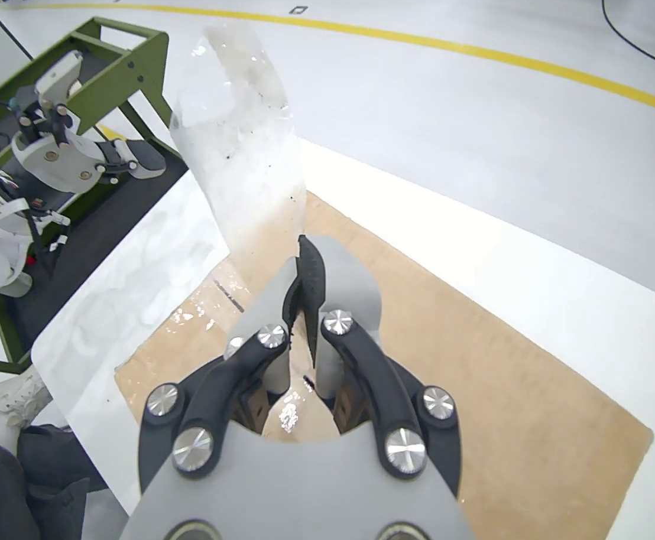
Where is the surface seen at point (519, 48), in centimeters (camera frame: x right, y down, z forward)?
(108.5, -124.5, 146.8)

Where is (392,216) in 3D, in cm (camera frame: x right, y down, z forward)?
(9.3, -8.0, 42.3)

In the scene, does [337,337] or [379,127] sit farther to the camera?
[379,127]

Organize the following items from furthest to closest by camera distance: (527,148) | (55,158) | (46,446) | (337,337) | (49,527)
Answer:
(527,148) > (46,446) > (49,527) > (55,158) > (337,337)

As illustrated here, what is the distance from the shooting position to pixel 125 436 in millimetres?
346

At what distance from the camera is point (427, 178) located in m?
1.218

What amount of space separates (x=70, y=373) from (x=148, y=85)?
50.6 cm

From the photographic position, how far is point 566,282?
35.4 centimetres

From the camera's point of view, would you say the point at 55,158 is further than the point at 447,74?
No

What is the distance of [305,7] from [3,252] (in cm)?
266.9

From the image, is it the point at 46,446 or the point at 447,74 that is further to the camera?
the point at 447,74

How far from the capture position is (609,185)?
3.546ft

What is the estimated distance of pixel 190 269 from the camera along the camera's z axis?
43.2cm

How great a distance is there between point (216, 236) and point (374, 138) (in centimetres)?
115.4

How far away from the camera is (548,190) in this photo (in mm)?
1113

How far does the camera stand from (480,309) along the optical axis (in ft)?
0.667

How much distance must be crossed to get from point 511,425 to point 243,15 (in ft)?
9.785

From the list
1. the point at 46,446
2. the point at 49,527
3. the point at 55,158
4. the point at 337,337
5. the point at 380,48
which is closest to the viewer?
the point at 337,337

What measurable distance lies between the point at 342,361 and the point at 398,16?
243.0 cm

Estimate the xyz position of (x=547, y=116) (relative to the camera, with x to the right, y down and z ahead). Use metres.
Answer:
(1.033, -0.719, 1.262)

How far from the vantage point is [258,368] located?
78 mm

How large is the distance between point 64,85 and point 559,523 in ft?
1.538

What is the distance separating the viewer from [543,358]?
0.615 ft
